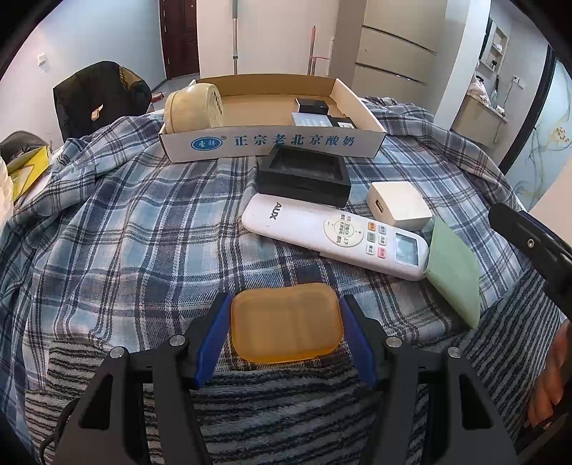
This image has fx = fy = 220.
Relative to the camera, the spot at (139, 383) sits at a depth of 0.056 m.
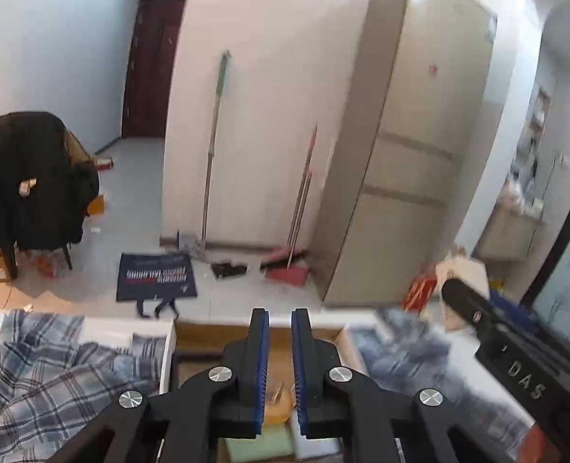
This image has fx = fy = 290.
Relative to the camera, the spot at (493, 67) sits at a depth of 1.183 m.
